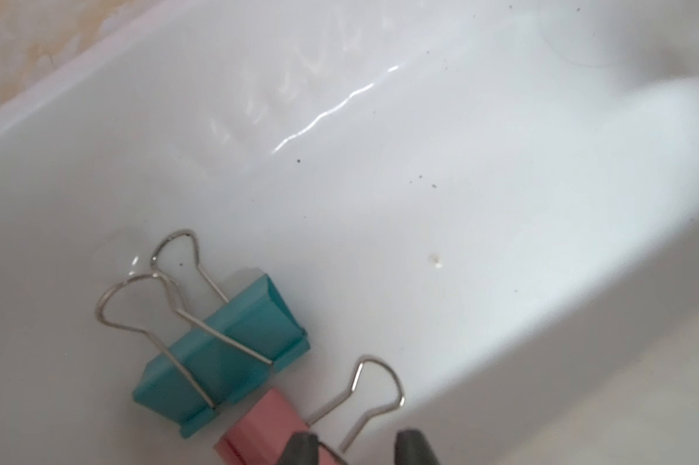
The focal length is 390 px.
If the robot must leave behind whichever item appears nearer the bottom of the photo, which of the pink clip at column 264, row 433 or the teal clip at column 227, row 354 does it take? the teal clip
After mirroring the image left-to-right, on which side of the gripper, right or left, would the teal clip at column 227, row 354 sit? right
